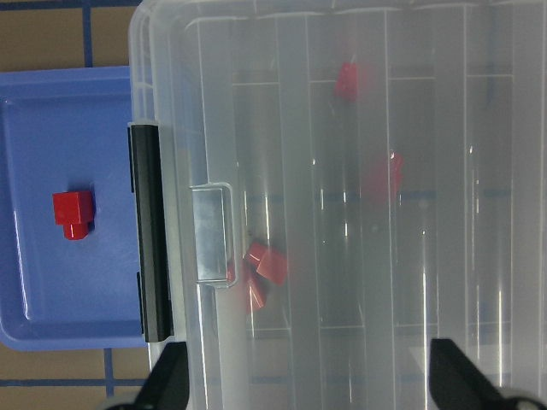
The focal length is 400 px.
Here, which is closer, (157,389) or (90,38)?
(157,389)

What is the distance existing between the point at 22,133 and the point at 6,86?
5.7 centimetres

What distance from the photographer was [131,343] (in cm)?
49.0

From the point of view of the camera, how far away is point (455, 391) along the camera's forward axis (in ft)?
0.405

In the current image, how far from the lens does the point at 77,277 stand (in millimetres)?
505

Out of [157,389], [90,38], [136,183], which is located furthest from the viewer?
[90,38]

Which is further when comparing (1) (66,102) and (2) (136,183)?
(1) (66,102)

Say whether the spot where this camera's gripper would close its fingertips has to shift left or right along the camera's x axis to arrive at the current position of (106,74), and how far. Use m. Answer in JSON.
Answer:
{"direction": "left", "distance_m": 0.210}

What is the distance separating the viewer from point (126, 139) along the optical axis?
488 millimetres

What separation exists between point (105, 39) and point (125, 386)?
443mm

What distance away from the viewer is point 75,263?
503mm

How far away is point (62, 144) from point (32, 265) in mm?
159

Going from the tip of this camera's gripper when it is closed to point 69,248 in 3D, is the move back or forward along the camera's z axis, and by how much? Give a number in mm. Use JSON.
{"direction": "forward", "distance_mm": 341}

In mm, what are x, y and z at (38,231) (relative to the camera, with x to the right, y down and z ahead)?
(-302, 35, 500)

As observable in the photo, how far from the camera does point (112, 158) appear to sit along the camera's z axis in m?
0.491

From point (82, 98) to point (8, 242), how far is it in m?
0.202

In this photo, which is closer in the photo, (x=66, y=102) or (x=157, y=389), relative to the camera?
(x=157, y=389)

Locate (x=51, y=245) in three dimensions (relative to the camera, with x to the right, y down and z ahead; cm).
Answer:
(-28.6, 5.2, 50.1)

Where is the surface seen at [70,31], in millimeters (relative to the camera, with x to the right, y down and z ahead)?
(-252, -211, 479)

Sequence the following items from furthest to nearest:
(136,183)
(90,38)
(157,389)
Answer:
(90,38) > (136,183) > (157,389)

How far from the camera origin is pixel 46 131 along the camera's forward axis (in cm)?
48.8

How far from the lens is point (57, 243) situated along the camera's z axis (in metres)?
0.501

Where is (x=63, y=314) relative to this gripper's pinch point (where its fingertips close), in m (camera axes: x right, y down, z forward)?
(-0.288, 0.084, 0.349)

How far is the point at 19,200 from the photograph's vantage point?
0.496m

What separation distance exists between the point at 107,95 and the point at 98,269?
0.716ft

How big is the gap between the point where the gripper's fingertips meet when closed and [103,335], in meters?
0.416

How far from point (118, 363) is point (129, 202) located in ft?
0.701
